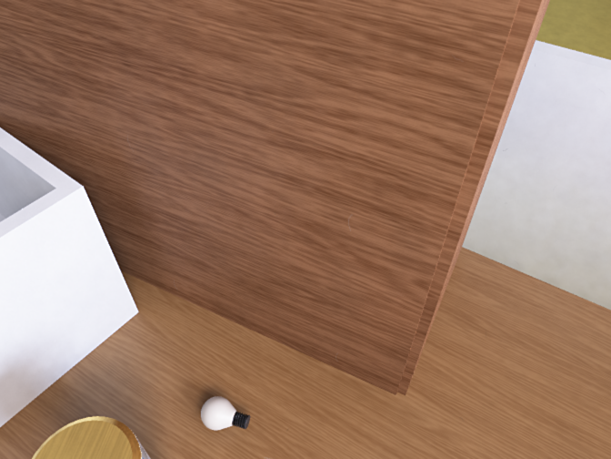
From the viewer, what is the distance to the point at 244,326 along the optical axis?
1.620 ft

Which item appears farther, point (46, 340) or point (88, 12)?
point (46, 340)

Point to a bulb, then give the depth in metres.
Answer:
(222, 414), 0.412 metres

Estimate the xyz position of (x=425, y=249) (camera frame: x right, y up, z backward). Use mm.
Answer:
(73, -12, -305)

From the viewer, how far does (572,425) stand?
1.405ft

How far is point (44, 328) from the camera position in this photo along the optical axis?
41.6cm

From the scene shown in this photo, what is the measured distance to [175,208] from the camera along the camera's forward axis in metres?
0.404

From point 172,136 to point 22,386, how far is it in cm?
25.8

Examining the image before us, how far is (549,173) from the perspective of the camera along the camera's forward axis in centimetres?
57.6

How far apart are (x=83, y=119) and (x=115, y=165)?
4.1 centimetres

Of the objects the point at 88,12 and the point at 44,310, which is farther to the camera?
the point at 44,310

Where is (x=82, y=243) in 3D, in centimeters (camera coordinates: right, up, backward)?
(-17.8, -1.1, -40.5)

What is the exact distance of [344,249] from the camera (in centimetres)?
34.1

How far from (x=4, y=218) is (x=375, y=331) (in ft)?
1.498

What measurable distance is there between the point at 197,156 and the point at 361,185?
12.1 centimetres

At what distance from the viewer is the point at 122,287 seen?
1.537 feet

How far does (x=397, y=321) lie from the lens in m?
0.369

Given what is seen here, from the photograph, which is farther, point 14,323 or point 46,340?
point 46,340
